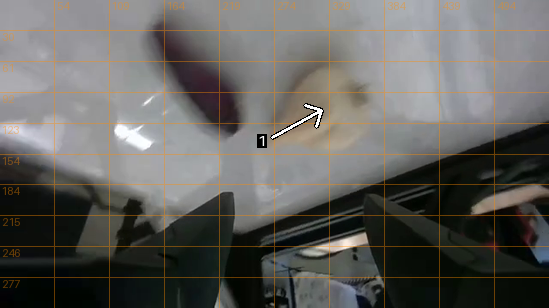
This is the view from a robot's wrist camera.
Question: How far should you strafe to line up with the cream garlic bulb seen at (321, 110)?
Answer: right by 1.1 cm

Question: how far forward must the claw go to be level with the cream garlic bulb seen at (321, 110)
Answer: 2.9 cm

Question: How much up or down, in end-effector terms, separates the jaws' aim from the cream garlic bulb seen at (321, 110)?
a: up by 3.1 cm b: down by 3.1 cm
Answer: a

